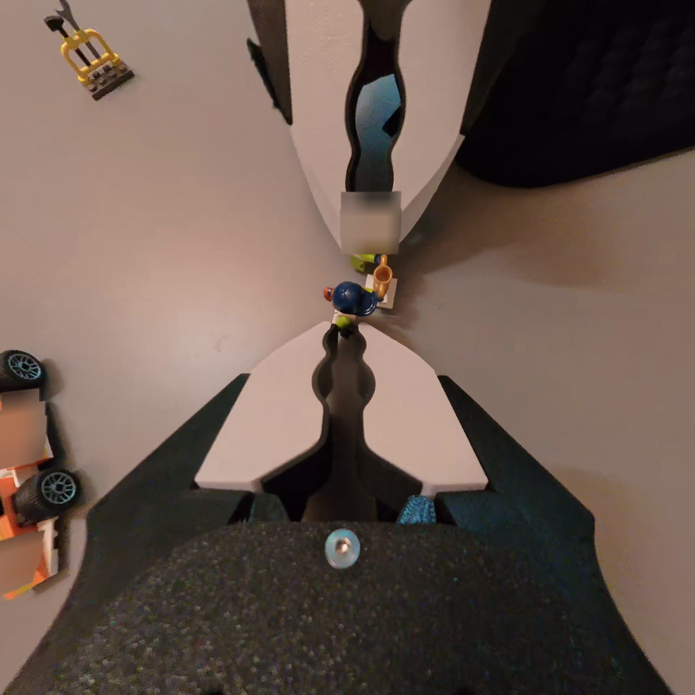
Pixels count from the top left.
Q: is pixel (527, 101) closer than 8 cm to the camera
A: no
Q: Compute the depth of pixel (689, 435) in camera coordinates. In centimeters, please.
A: about 13.5 cm
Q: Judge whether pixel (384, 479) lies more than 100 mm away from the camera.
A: no
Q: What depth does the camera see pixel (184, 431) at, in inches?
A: about 2.9 in
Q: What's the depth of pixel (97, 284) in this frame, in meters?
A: about 0.167 m
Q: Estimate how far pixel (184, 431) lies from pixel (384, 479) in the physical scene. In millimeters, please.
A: about 51 mm
